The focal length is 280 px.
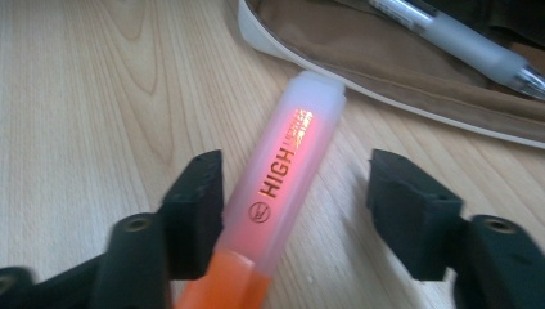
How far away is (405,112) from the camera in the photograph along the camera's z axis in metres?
0.124

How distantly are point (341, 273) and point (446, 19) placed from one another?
0.116m

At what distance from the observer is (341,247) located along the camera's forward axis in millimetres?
102

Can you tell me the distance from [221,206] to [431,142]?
92 millimetres

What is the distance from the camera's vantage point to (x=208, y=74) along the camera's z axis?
138mm

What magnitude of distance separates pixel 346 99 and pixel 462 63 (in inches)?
2.11

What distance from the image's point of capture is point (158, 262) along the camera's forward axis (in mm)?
52

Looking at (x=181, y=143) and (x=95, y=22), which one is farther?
(x=95, y=22)

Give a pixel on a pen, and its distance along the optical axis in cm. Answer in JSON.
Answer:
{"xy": [450, 39], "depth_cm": 12.0}

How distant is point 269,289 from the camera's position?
0.318ft

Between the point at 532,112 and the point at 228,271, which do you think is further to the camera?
the point at 532,112

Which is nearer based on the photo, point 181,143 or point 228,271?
point 228,271

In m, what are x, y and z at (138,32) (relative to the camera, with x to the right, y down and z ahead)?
(-0.074, -0.067, 0.153)

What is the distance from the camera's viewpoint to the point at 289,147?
103 millimetres

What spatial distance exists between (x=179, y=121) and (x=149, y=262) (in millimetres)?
85

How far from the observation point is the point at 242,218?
8.2cm

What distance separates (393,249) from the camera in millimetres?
78

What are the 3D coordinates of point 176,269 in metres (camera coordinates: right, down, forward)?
(-0.023, 0.028, 0.067)

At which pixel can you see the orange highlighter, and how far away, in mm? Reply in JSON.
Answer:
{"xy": [283, 187], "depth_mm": 97}
